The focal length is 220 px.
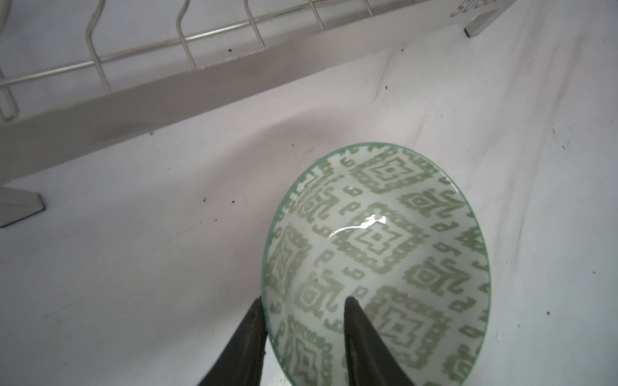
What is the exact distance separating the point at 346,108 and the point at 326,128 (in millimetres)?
25

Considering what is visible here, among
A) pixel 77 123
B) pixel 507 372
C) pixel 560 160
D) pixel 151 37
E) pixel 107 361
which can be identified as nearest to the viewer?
pixel 77 123

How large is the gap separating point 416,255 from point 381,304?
37mm

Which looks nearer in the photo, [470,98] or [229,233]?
[229,233]

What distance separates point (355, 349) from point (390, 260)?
7.7cm

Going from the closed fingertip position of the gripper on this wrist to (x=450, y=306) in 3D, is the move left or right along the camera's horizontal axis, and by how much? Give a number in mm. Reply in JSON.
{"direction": "right", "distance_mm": 80}

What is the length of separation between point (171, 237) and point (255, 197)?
0.054 metres

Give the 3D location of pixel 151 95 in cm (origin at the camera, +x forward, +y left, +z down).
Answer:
(8.3, 5.9, -3.3)

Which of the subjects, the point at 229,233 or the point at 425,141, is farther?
the point at 425,141

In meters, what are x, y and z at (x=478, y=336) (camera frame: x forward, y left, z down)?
(0.106, -0.084, 0.068)

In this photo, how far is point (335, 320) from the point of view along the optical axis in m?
0.134

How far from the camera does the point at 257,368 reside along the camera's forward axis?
80 mm

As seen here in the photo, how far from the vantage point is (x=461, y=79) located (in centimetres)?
20.9

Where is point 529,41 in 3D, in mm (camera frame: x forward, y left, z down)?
(245, -254, -156)

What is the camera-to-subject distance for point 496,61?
0.226m

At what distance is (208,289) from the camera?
0.132 meters

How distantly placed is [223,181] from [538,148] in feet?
1.000

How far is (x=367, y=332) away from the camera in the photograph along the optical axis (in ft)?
0.240

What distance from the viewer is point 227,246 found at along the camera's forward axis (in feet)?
0.451

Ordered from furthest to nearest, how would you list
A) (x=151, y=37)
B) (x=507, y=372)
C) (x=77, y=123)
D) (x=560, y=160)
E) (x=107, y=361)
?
1. (x=560, y=160)
2. (x=507, y=372)
3. (x=151, y=37)
4. (x=107, y=361)
5. (x=77, y=123)

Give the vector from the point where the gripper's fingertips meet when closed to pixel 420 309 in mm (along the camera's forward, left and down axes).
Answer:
(33, -68, 16)

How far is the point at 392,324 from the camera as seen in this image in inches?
5.12

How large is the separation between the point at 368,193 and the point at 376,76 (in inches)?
4.22

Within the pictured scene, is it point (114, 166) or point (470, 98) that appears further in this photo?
point (470, 98)

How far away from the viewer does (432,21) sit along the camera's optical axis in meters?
0.143

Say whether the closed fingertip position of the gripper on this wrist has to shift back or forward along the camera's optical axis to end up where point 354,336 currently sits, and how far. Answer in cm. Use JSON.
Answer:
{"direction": "back", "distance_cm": 1.7}

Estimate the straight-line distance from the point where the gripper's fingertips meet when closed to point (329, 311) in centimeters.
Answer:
4.7
